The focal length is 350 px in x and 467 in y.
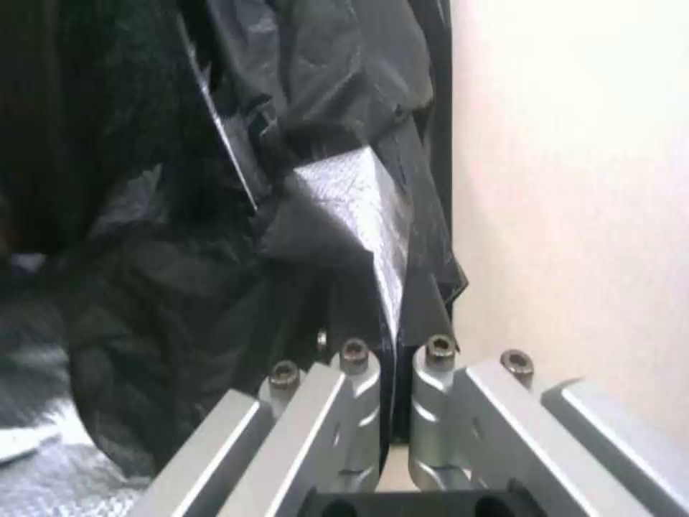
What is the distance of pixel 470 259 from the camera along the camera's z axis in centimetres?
28.2

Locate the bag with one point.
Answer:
(215,287)
